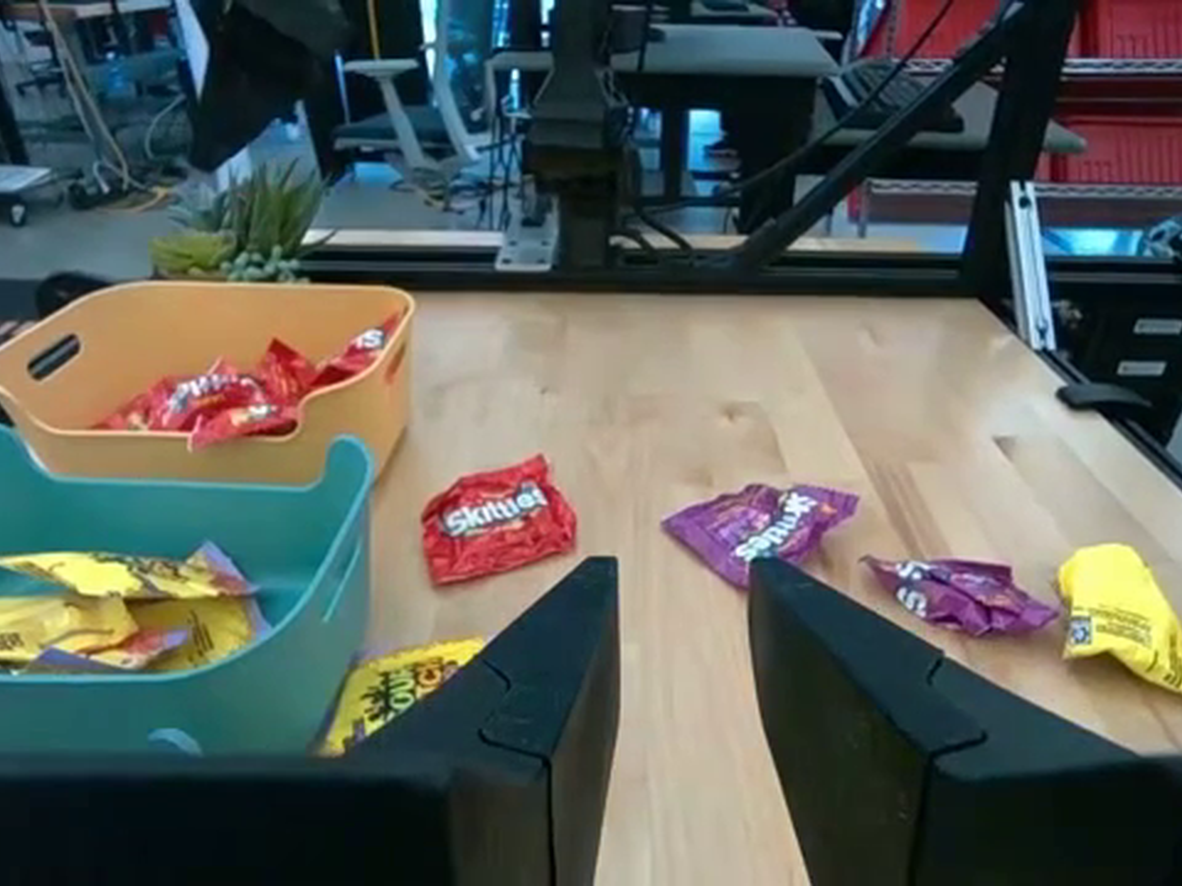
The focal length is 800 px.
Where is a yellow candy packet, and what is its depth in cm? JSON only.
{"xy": [1126, 626], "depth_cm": 33.7}
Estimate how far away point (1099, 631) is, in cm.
33.7
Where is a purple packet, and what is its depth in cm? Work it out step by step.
Location: (764, 520)
Opposite edges: (699, 553), (854, 497)
Span in pixels = sqrt((854 - 699)^2 + (553 - 497)^2) = 165 px
Physical span ≈ 8.9 cm
Depth = focal length * physical span / span in pixels = 800 * 8.9 / 165 = 43.2 cm
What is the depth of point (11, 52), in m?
3.805
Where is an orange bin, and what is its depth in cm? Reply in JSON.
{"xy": [153, 331], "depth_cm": 50.7}
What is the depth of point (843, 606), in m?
0.086
